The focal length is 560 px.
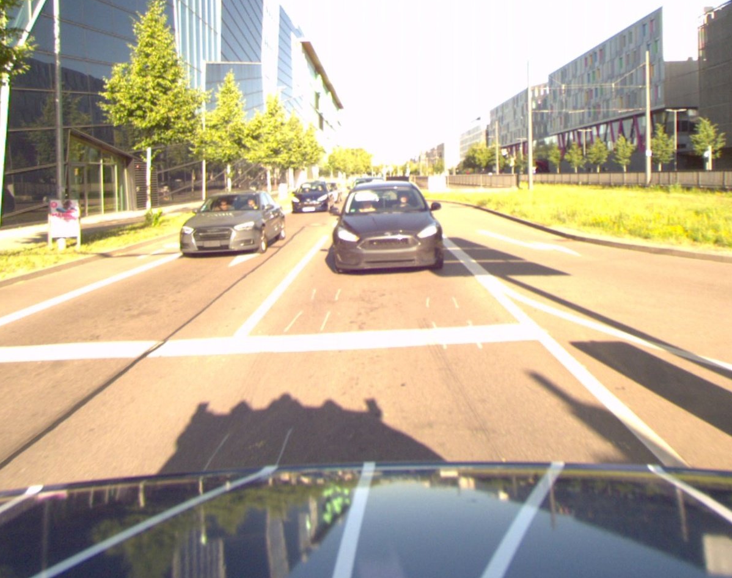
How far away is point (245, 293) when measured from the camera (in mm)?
8722

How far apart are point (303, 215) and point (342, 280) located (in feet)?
50.3

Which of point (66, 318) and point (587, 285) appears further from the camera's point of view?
point (587, 285)

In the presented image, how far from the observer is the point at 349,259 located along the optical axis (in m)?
8.45

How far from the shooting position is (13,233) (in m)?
17.6

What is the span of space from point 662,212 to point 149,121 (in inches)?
647

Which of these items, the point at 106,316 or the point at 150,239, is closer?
the point at 106,316

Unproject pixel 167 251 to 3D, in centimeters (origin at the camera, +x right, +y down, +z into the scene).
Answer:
(-517, -104, 1452)

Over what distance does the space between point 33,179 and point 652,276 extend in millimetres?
19209

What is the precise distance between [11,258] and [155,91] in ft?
24.1

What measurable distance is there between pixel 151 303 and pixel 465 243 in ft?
24.3

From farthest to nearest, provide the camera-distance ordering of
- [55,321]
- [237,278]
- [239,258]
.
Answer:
[239,258], [237,278], [55,321]

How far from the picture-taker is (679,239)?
11.8 m

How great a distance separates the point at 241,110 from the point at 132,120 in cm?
1087

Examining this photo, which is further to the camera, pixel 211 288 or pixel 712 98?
pixel 712 98

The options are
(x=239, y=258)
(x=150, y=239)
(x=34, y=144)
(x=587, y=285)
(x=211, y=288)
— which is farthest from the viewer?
(x=34, y=144)

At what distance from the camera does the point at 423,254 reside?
9053 millimetres

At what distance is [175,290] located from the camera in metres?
9.11

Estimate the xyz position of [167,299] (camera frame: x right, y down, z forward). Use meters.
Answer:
(-2.99, 0.11, 8.52)

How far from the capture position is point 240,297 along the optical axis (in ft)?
27.5

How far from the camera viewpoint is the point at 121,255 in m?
13.8

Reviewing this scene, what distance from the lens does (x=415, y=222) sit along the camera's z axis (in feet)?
30.6

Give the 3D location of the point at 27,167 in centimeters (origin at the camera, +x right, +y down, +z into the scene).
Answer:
(-1146, -416, 1837)
